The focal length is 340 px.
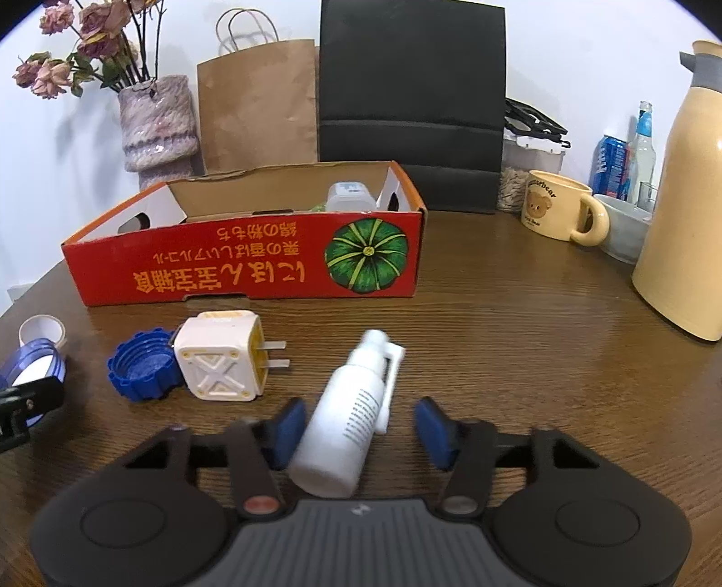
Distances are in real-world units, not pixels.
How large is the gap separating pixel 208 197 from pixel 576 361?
0.469 meters

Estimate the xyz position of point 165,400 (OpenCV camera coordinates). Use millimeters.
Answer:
(-116, 60, 167)

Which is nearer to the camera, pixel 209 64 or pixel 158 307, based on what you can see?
pixel 158 307

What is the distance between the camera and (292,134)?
0.455m

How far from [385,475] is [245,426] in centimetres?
7.6

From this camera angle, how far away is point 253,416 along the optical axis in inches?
6.37

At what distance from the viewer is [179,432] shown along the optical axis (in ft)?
0.256

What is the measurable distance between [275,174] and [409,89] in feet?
0.693

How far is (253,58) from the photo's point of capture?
0.406m

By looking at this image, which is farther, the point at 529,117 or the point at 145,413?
the point at 529,117

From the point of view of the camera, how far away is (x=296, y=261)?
240 millimetres

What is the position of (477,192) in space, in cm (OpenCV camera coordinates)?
(16.4, -14.6, 44.7)

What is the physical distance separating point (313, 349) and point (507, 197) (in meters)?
0.401

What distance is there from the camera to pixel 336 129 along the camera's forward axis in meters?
0.417

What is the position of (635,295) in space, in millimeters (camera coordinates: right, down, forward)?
(298, -7, 277)

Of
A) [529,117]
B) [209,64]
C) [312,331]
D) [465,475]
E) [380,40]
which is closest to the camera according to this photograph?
[465,475]

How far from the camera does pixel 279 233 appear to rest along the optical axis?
0.227m

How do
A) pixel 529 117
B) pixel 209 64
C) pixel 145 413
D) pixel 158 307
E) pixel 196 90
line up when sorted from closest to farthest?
pixel 145 413, pixel 158 307, pixel 529 117, pixel 209 64, pixel 196 90

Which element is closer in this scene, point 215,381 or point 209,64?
point 215,381

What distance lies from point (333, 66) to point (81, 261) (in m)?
0.374

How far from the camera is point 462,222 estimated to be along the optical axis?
1.385 feet

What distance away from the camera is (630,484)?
46mm

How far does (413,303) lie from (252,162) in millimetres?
372
